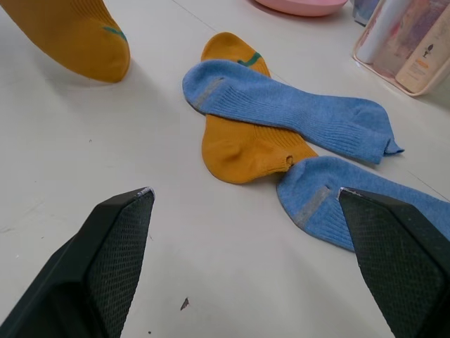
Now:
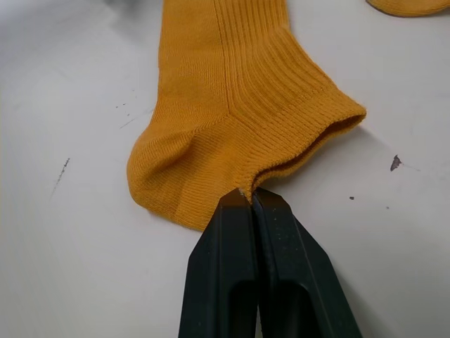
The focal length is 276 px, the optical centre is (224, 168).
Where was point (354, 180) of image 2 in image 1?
[156, 314]
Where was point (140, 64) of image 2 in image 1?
[12, 178]
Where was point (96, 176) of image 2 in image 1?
out of view
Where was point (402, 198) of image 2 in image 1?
[183, 328]
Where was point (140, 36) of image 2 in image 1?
[18, 146]
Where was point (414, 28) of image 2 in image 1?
[224, 192]
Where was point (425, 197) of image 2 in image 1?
[196, 327]
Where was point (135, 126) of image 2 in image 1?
out of view
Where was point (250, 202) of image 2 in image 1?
on the gripper
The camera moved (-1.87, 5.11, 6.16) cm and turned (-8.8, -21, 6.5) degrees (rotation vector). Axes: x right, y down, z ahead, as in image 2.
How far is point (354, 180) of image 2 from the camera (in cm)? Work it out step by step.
In image 1: (156, 314)
Lens distortion: small
With the camera's turn undone = (156, 314) rotated by (8.8, 21, -6.5) degrees = (273, 263)
Disparity in y = 263 − 180 = 83 px
Pixels from centre = 263 − 168 = 95 px
Depth = (focal length × move down − pixels from centre × move ahead) ÷ disparity = (276 × 5.11 − 95 × 6.16) ÷ 83 = (1410.36 − 585.2) ÷ 83 = 825.16 ÷ 83 = 9.9 cm
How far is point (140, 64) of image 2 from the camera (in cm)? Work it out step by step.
In image 1: (12, 178)
Lens distortion: small
With the camera's turn undone = (12, 178) rotated by (8.8, 21, -6.5) degrees = (142, 152)
Disparity in y = 152 − 64 = 88 px
Pixels from centre = 152 − 168 = -16 px
Depth = (focal length × move down − pixels from centre × move ahead) ÷ disparity = (276 × 5.11 − (-16) × 6.16) ÷ 88 = (1410.36 − (-98.56)) ÷ 88 = 1508.92 ÷ 88 = 17.1 cm
